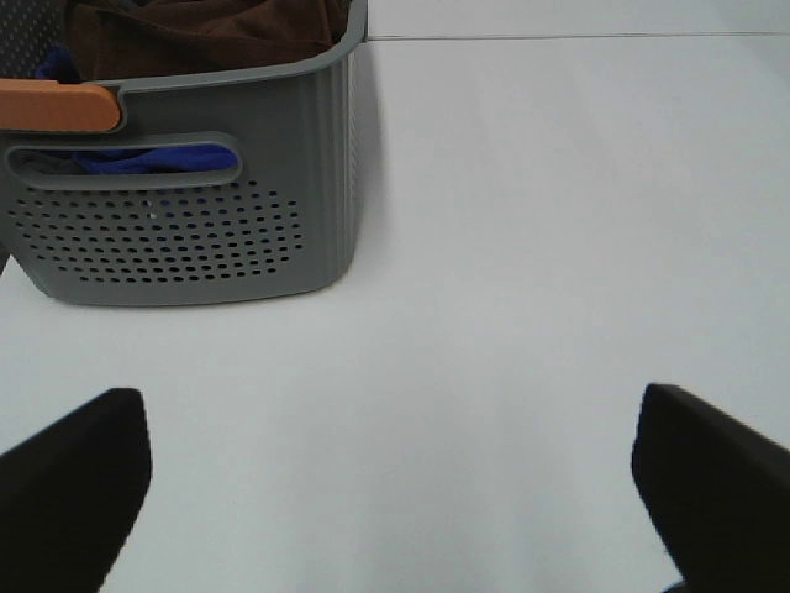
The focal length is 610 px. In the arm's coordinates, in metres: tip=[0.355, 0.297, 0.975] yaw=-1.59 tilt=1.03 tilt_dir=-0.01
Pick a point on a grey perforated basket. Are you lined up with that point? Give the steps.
Grey perforated basket: at (185, 235)
Going straight down, the gripper lands: below the image
Offset right in the image ≈ -0.126 m
Offset up in the image ≈ 0.200 m
Image right, in the arm's axes = (cos(yaw), sin(yaw)) = (cos(-1.59), sin(-1.59)) = (-0.019, -1.000)
Image up, in the arm's axes = (-sin(yaw), cos(yaw)) = (1.000, -0.019)
Move = offset right · image right + offset up · image up = -0.126 · (-0.019, -1.000) + 0.200 · (1.000, -0.019) = (0.202, 0.122) m
Target = tip + move = (0.355, 0.297) + (0.202, 0.122) = (0.557, 0.419) m
Distance to move = √(0.202² + 0.122²) = 0.236 m
Lined up (within 0.02 m)? 0.236 ≥ 0.02, so no
